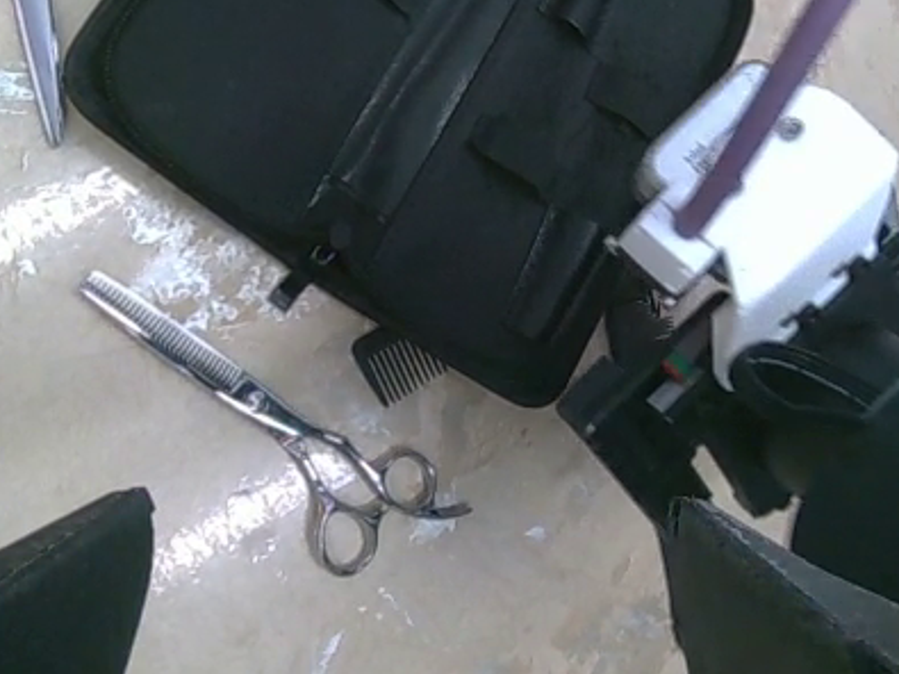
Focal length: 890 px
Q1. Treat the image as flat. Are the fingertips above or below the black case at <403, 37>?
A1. below

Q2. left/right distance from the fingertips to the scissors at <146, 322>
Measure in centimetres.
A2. left 9 centimetres

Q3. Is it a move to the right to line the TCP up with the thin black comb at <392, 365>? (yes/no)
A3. no

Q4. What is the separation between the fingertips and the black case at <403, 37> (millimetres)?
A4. 229 millimetres

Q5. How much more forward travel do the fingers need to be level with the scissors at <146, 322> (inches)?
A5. 5 inches

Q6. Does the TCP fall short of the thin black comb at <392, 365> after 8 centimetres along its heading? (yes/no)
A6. yes

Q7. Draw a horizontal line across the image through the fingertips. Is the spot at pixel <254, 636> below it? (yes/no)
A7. yes

